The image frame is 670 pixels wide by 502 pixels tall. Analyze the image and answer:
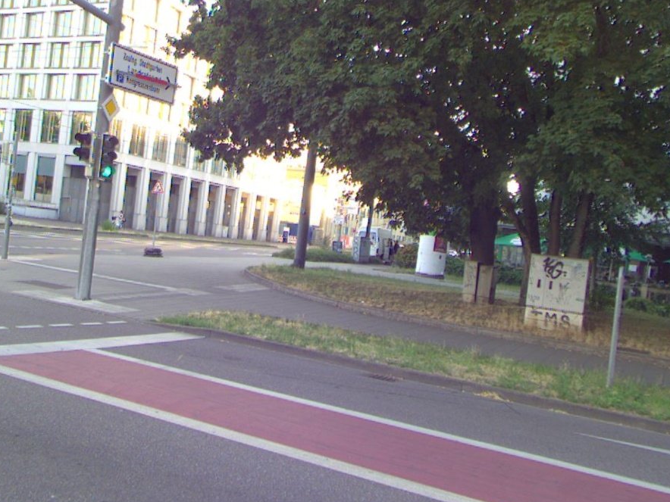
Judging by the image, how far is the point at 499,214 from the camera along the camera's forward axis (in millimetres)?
22276

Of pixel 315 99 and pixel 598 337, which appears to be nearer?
pixel 315 99

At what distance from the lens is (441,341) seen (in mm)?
14655

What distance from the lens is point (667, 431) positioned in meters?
9.48

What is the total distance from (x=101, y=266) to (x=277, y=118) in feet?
25.2

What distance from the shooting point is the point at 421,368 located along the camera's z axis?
10.9m

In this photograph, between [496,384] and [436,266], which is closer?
[496,384]

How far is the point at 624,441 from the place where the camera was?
8683 millimetres

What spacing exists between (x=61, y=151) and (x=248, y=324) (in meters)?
60.0

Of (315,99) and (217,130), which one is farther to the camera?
(217,130)

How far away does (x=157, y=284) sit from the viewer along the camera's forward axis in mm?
18261

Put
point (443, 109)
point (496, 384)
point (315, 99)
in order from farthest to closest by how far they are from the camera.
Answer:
point (443, 109) > point (315, 99) > point (496, 384)

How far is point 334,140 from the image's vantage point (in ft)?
49.0

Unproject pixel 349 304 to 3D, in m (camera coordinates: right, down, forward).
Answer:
(0.30, 1.21, 17.94)

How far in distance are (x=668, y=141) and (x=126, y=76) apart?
9.60m

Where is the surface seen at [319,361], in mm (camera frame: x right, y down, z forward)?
(-260, 1566, 11152)

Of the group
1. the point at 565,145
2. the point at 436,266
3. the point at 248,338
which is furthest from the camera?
the point at 436,266

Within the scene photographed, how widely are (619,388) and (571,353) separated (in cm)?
412

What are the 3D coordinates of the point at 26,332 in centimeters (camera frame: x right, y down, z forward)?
(-414, 106, 955)

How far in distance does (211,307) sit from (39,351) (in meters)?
7.11

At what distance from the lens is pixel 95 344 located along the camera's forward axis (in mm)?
9565

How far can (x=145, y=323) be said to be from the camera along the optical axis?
12399 mm

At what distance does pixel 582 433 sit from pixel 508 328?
7877 millimetres
